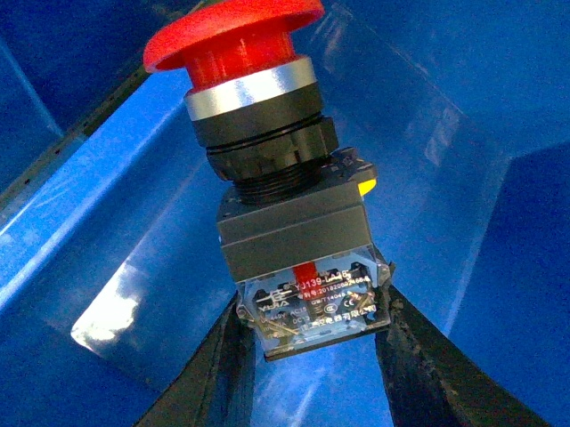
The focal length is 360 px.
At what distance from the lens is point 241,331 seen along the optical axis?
3.04 inches

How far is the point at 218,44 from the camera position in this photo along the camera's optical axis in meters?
0.067

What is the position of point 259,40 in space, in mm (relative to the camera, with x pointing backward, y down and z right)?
(-69, -35, -5)

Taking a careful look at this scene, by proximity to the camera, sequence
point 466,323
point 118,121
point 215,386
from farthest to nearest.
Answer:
point 466,323
point 118,121
point 215,386

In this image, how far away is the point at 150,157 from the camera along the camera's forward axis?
5.81 inches

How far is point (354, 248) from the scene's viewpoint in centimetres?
7.8

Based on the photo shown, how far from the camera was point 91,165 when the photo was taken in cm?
12.5

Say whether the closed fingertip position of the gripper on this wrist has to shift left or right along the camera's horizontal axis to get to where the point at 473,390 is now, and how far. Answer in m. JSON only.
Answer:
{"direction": "right", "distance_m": 0.026}

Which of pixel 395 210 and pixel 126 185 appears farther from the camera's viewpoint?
pixel 395 210

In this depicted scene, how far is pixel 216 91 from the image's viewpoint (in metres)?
0.069

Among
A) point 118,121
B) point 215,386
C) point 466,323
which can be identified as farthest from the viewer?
point 466,323

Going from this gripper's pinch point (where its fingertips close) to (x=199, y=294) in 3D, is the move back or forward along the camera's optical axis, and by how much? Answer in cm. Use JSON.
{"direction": "forward", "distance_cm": 18.7}

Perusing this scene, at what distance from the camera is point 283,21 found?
7.0cm

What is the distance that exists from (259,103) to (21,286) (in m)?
0.099

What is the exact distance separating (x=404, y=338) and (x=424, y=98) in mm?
395

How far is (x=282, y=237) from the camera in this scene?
0.077 meters

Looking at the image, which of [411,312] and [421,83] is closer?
[411,312]

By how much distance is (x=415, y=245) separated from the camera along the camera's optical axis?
35.5cm

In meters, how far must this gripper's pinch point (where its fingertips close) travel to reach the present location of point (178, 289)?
0.208

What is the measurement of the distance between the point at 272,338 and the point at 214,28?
6.8 centimetres

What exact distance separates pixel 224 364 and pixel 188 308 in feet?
0.734

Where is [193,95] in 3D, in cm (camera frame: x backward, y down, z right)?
(-7.2, -2.5, -1.9)

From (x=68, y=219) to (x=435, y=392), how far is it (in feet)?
0.390

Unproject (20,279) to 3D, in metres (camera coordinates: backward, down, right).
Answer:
(-0.110, 0.020, -0.083)

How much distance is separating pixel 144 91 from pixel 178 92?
1.3 cm

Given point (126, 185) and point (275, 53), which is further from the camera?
point (126, 185)

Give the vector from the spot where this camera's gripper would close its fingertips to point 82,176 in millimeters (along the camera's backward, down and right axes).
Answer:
(-23, -37, -79)
